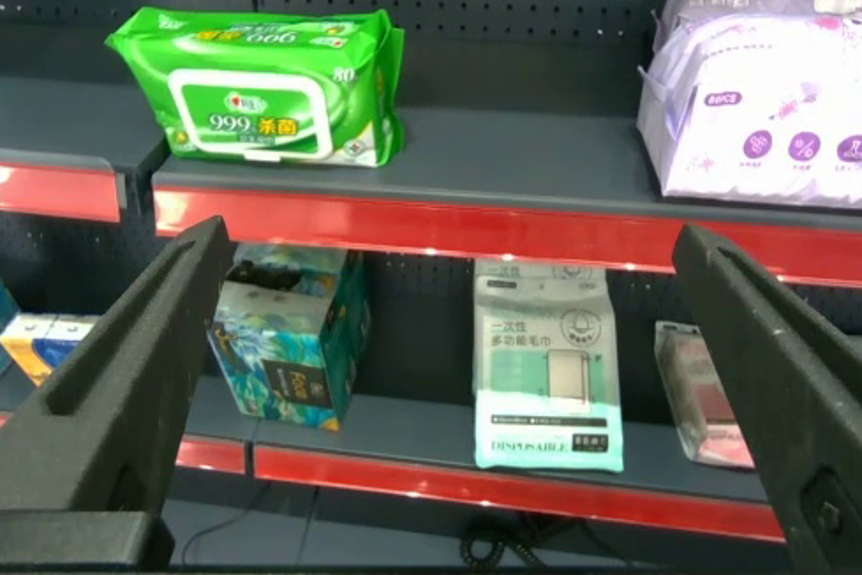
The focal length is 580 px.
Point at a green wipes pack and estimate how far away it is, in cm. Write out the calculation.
Position in the image: (258, 85)
Opposite edges: (139, 85), (396, 89)
Size in pixels = √((396 - 139)² + (89 - 85)²) = 257 px
True size ≈ 18.6 cm
Distance from the camera = focal length × true size / size in pixels = 580 × 18.6 / 257 = 42.0 cm
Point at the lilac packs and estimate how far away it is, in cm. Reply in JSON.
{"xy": [809, 90], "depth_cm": 36.3}
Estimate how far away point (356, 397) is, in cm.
75.6
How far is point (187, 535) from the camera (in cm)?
96.8
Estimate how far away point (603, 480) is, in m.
0.675
